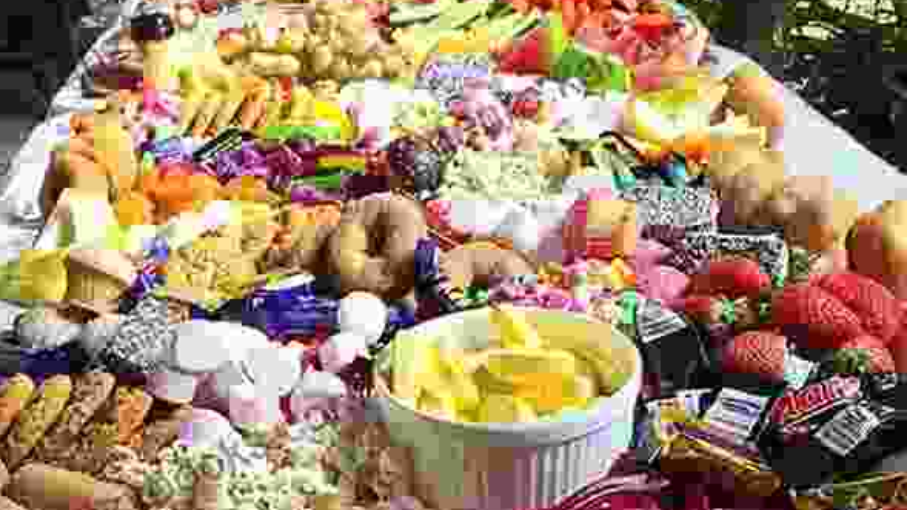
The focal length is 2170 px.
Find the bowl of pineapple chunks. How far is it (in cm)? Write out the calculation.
Pixel: (507, 404)
Endpoints: (381, 413), (639, 392)
Size in the image = √((639 - 381)² + (413 - 392)²) = 259 px
Real size ≈ 11.4 cm
Distance = focal length · real size / size in the image = 2170 · 11.4 / 259 = 95.5 cm
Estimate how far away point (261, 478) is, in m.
0.938
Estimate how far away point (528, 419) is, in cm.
92.8
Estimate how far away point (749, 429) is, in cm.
95.0
